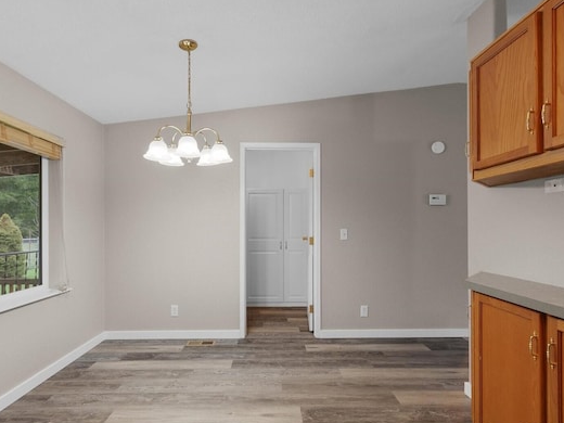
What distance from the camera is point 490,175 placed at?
192 cm

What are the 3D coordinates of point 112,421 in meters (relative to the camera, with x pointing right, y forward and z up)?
(-1.09, 2.22, -1.34)

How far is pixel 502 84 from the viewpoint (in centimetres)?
181

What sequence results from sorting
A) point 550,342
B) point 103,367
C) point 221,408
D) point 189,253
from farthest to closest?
point 189,253 > point 103,367 > point 221,408 > point 550,342

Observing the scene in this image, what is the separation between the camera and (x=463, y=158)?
3.99 meters

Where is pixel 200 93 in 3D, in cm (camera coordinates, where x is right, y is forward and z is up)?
(-77, 333, 110)

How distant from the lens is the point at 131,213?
3.85 metres

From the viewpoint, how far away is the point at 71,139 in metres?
3.24

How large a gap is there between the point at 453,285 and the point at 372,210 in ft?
3.99

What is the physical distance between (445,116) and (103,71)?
3409mm

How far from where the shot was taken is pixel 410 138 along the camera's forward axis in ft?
13.0

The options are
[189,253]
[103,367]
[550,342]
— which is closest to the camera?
[550,342]

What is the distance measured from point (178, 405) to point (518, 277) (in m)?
2.31

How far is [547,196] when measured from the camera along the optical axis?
1.87 metres

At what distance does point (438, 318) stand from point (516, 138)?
2776 millimetres

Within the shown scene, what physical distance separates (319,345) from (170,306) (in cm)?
166

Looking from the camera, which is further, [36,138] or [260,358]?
[260,358]

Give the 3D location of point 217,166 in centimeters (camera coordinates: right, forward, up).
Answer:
(-70, 383, 48)

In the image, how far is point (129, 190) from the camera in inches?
151

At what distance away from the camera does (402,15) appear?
2403 millimetres

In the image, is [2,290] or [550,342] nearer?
[550,342]

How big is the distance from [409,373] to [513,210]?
1.62 m

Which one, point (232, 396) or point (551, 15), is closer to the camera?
point (551, 15)
